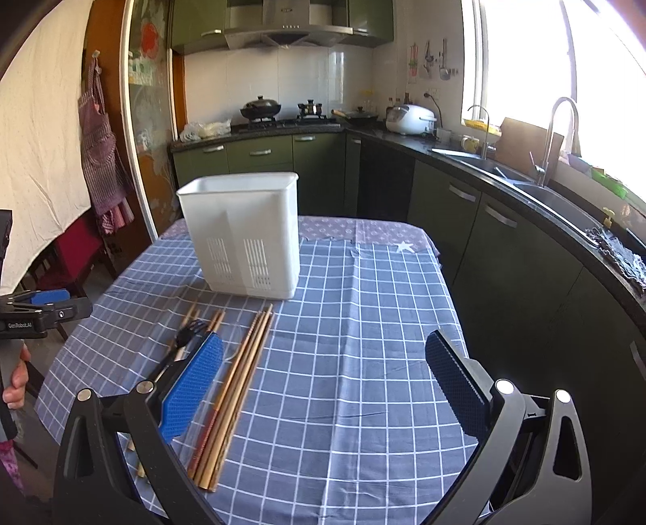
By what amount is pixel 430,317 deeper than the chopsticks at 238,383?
Depth difference is 7.7 centimetres.
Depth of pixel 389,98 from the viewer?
Approximately 170.2 centimetres.
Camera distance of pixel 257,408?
About 21.3 centimetres from the camera.
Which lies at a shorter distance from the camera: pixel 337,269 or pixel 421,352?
Pixel 421,352 is the nearer one.
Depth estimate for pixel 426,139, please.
I'd estimate 126.3 centimetres.
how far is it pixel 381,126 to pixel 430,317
179.7 centimetres or so.
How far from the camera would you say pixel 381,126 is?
165.8 centimetres.
